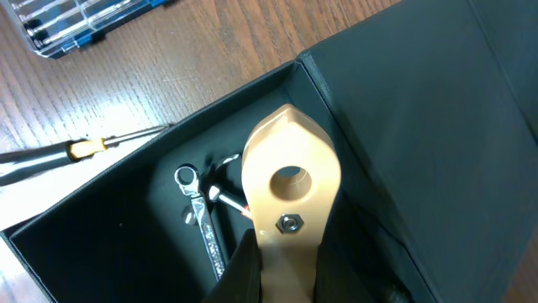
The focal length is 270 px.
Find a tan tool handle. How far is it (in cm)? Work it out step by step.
Position in the image: (290, 200)
Endpoints: (249, 203), (331, 203)
Apparent span = 331 − 249 = 82 px
Actual span ≈ 2.2 cm
Depth = focal length × actual span ÷ apparent span = 270 × 2.2 ÷ 82 = 7.2 cm
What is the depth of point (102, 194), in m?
0.206
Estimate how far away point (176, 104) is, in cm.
21.7
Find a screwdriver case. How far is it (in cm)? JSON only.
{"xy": [409, 87], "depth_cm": 18.1}
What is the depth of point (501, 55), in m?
0.225
